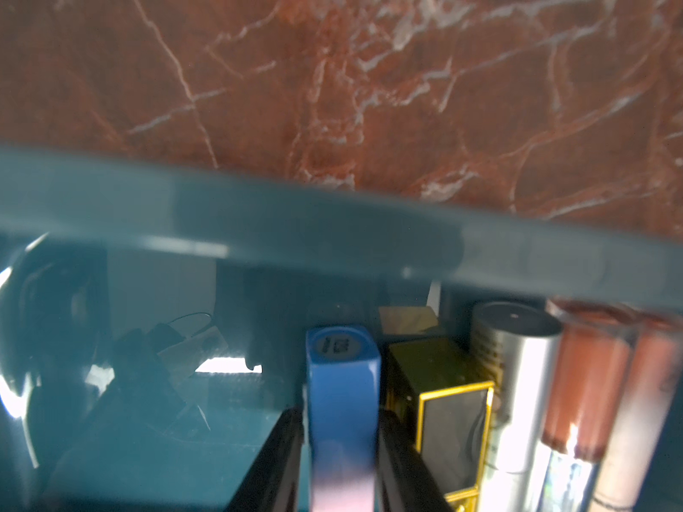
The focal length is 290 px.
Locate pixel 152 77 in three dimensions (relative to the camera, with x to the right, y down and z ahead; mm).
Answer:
(-50, -44, 75)

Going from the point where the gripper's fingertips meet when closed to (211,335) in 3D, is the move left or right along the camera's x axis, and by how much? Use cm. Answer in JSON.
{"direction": "left", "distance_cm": 4.0}

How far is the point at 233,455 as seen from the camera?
4.11 inches

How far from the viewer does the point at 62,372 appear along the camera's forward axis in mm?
90

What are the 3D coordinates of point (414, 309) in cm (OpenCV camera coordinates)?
(2.3, 1.6, 9.3)

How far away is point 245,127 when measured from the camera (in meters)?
0.08

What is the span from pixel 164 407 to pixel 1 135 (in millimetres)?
87

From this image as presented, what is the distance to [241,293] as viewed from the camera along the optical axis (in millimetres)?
88

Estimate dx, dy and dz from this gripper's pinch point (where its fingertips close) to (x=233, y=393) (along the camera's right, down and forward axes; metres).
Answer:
(-0.036, -0.007, 0.002)

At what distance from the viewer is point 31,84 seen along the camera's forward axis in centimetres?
7.3

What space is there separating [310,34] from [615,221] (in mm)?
110

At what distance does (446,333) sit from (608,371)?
4.6cm

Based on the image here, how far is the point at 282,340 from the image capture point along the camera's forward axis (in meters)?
0.09

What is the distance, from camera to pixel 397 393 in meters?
0.09

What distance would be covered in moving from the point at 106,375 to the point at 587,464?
0.16m

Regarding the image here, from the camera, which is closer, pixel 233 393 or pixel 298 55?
pixel 298 55

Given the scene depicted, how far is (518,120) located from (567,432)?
90 mm

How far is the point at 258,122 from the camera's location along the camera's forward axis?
80mm

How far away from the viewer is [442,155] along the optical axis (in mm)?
87

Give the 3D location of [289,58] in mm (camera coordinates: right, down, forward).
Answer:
(-14, -49, 77)

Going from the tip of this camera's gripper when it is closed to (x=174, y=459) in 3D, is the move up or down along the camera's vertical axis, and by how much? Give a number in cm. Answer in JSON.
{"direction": "down", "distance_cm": 1.8}

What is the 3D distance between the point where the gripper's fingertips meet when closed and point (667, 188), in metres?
0.13

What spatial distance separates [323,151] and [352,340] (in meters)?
0.05
